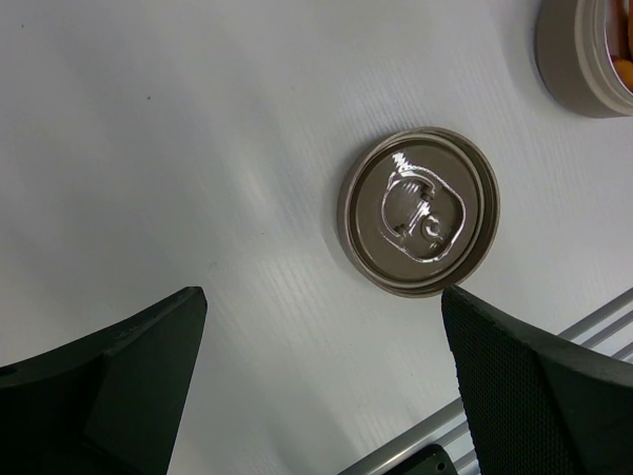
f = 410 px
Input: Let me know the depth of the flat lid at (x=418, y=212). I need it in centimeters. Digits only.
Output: 29.1
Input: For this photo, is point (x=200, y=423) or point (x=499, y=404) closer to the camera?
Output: point (x=499, y=404)
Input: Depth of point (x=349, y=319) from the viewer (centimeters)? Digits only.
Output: 29.6
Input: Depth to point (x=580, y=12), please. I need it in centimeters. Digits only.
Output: 25.2
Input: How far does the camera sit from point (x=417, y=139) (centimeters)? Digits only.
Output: 27.8
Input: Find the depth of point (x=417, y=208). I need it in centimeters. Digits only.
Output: 29.0
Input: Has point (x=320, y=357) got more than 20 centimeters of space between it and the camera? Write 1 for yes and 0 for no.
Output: 1
